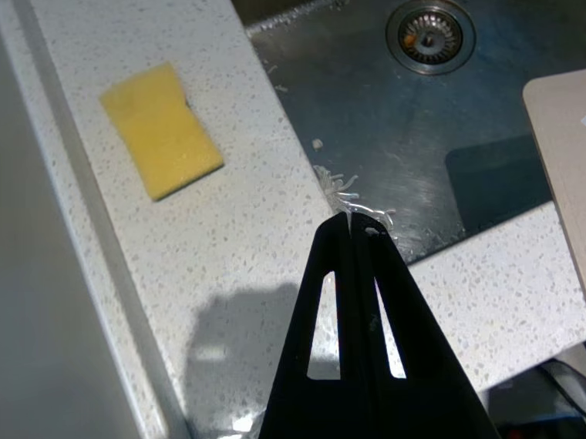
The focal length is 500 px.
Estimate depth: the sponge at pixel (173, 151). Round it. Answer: Looks like 14 in.
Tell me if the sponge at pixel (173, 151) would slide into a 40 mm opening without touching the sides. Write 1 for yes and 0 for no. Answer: 0
